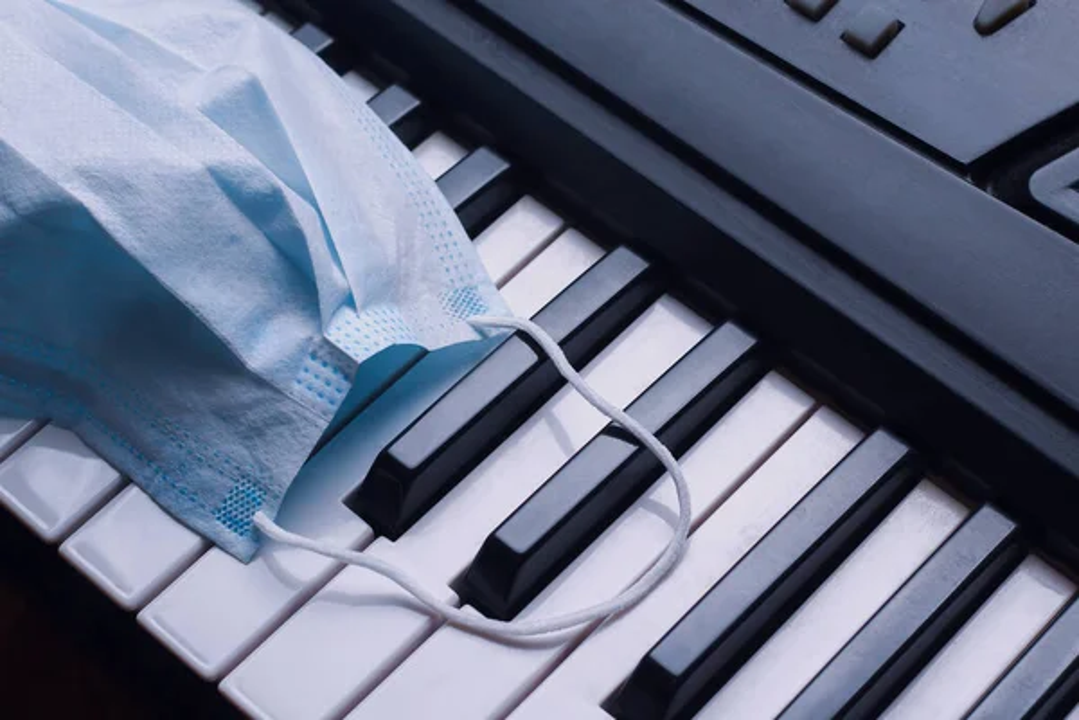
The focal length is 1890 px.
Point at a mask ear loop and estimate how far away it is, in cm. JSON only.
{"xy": [542, 621], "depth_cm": 39.7}
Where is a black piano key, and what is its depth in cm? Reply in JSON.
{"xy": [500, 393], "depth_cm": 42.4}
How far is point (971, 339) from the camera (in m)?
0.40
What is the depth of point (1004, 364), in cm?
40.2
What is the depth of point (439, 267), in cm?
44.0
